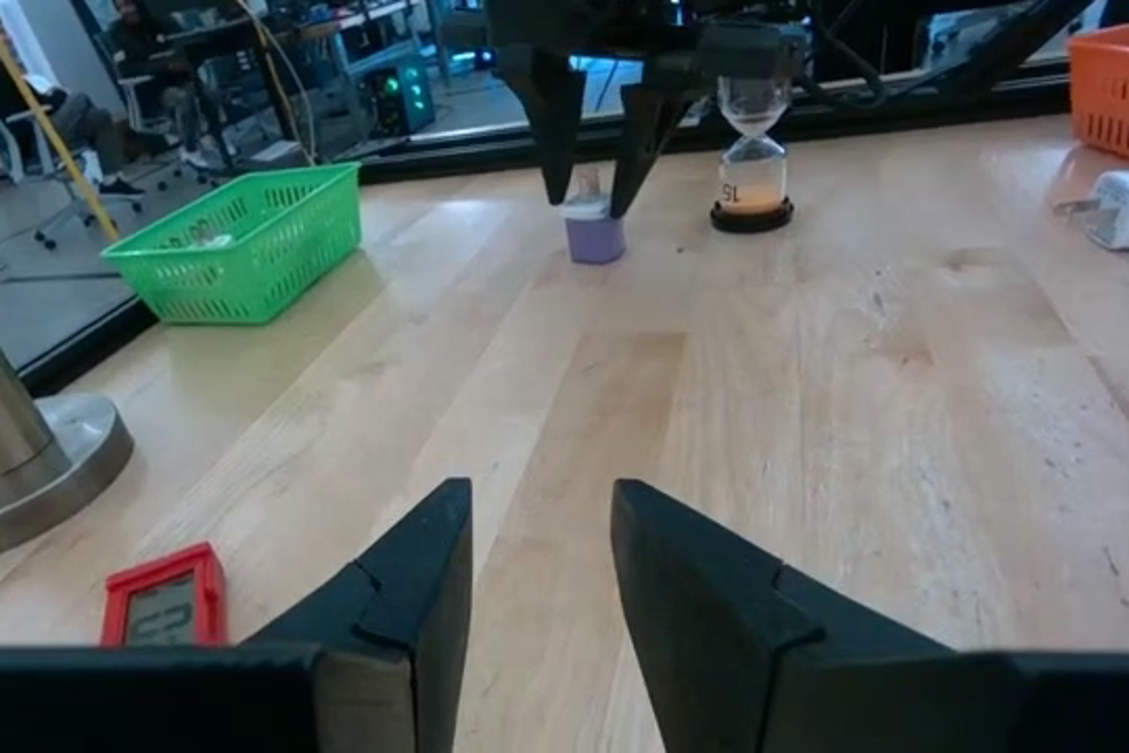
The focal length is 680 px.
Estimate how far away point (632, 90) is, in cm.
31.6
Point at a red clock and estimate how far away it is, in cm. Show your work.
Location: (166, 595)
Endpoints: (107, 595), (222, 595)
Span in the image = 222 - 107 = 115 px
Actual span: about 3.8 cm
Depth = focal length * actual span / span in the image = 680 * 3.8 / 115 = 22.5 cm
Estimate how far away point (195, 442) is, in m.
0.316
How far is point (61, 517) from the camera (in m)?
0.282
